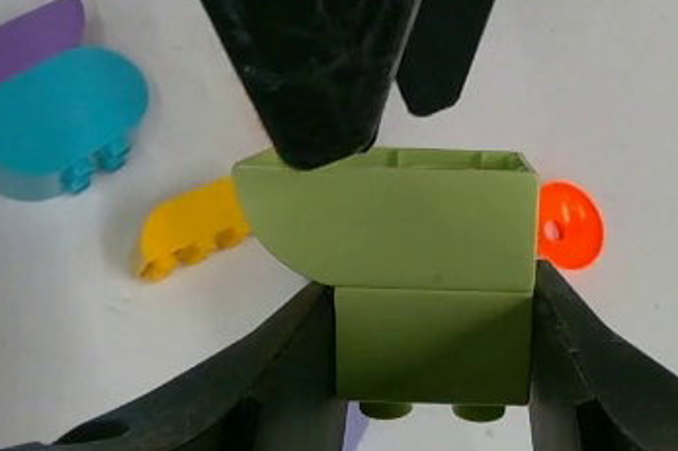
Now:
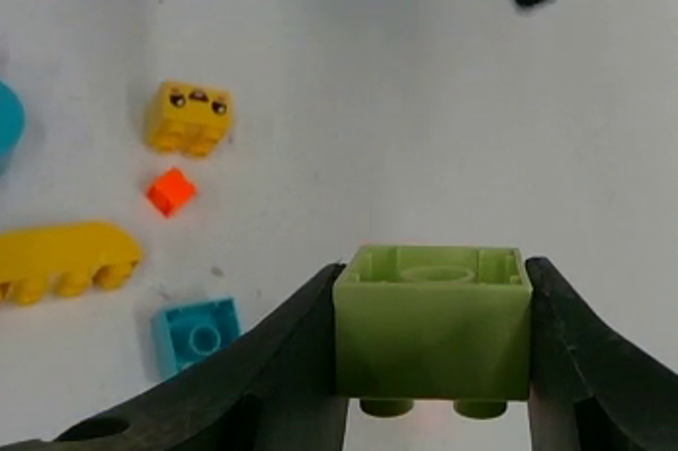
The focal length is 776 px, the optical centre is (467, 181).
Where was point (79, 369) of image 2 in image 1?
[258, 313]
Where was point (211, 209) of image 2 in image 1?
hidden
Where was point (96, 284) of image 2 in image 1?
[254, 233]
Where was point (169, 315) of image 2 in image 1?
hidden
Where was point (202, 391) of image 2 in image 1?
on the gripper
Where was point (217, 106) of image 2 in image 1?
hidden
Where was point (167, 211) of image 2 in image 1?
hidden
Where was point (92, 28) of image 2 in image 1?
out of view
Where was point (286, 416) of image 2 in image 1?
on the gripper
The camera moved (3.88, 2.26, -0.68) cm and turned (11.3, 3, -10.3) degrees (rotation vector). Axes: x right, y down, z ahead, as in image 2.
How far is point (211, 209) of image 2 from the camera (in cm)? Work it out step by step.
Same point in image 1: hidden, so can't triangulate
Depth by eye ≈ 37.0 cm
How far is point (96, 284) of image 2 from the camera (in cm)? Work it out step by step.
Same point in image 1: (254, 233)
Lens distortion: small
Corrected for the turn = (254, 233) rotated by (-11.3, -3, 10.3) degrees = (183, 347)
Disparity in x = 183 − 96 = 87 px
Pixels from centre = 183 − 467 = -284 px
Depth = (focal length × move right − pixels from centre × move ahead) ÷ disparity = (776 × 3.88 − (-284) × (-0.68)) ÷ 87 = (3010.88 − 193.12) ÷ 87 = 2817.76 ÷ 87 = 32.4 cm
